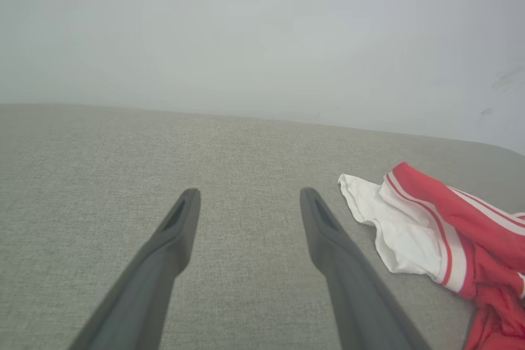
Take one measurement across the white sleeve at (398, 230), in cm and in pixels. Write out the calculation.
Actual size ≈ 12.2 cm
Opposite edges: (365, 180), (426, 274)
Size in the image = √((426 - 365)² + (274 - 180)²) = 112 px
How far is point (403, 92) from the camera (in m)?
0.60
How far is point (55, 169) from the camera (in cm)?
25.8
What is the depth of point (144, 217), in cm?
22.7
